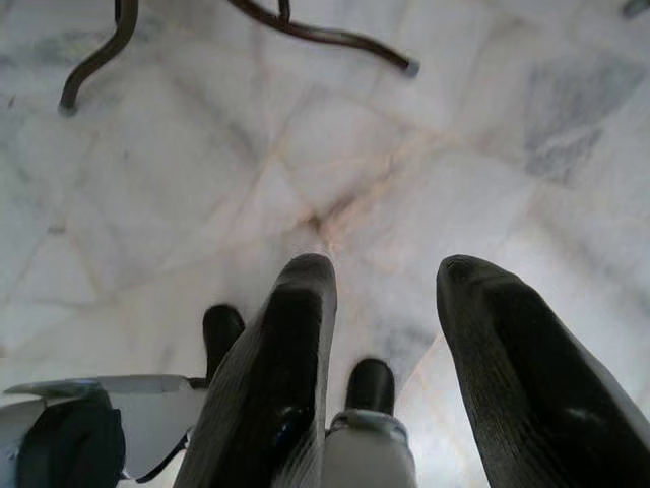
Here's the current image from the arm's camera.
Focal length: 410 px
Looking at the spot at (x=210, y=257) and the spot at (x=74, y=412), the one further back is the spot at (x=210, y=257).
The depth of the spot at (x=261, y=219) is 71 cm.
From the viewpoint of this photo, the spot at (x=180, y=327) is 69 cm away.
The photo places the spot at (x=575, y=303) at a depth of 64 cm.
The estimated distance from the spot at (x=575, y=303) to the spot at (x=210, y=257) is 60 cm.
